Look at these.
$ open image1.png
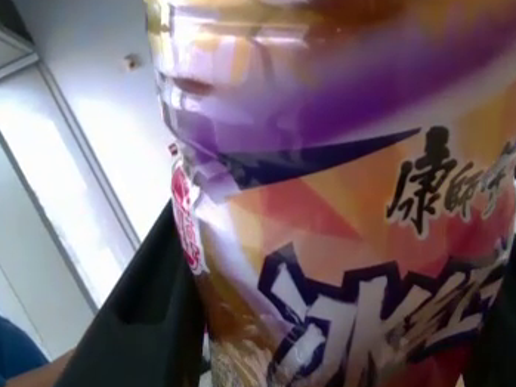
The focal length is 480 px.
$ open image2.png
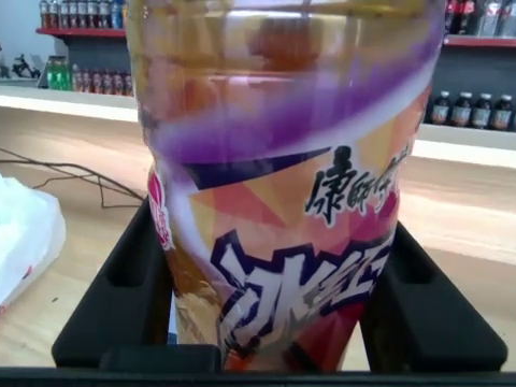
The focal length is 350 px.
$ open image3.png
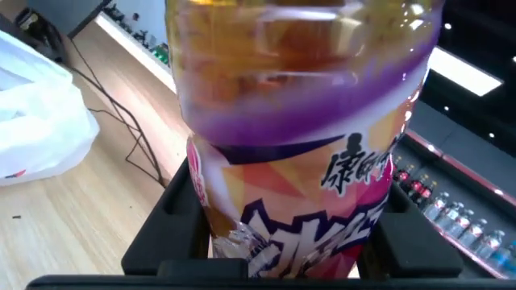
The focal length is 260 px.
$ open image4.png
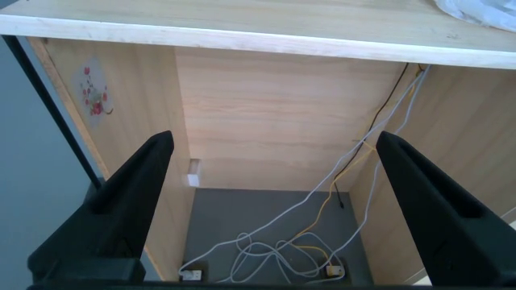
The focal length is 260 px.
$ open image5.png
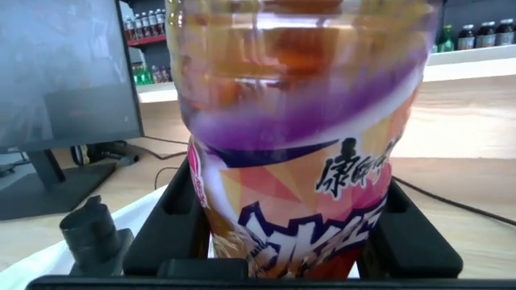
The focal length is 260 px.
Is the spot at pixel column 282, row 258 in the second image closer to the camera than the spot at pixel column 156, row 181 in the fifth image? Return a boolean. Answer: true
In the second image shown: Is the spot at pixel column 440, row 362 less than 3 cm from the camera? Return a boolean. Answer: false
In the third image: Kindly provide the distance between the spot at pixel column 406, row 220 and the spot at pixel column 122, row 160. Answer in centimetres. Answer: roughly 51.1 cm
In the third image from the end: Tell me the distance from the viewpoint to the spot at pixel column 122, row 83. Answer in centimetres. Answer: roughly 66.9 cm
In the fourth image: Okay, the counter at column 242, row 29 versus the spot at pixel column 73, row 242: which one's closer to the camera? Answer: the spot at pixel column 73, row 242
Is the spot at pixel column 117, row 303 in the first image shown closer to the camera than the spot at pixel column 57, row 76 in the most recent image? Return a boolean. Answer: true
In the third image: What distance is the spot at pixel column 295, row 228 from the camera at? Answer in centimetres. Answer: roughly 6.8 cm
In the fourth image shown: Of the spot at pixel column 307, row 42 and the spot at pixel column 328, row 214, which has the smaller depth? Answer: the spot at pixel column 307, row 42
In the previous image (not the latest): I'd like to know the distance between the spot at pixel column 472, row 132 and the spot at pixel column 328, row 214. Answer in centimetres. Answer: roughly 69.8 cm
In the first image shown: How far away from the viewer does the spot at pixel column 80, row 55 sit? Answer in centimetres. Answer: roughly 332.2 cm
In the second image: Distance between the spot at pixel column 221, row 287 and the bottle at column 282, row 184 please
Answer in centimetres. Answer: roughly 2.9 cm
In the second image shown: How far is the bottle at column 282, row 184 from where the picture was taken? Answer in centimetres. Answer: roughly 6.4 cm
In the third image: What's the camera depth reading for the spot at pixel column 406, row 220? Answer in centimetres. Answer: roughly 7.5 cm
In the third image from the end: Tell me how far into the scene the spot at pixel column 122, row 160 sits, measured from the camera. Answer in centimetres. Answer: roughly 49.1 cm
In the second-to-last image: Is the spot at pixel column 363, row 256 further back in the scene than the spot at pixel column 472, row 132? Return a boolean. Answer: true
